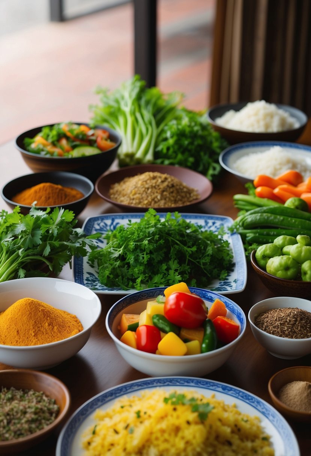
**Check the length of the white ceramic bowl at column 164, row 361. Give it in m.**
0.165

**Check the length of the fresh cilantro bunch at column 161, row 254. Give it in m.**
0.217

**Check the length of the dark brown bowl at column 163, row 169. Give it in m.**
0.227

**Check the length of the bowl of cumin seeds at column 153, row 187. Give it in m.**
0.218

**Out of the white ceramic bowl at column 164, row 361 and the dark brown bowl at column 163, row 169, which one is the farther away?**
dark brown bowl

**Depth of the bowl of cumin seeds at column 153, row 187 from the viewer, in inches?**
56.6

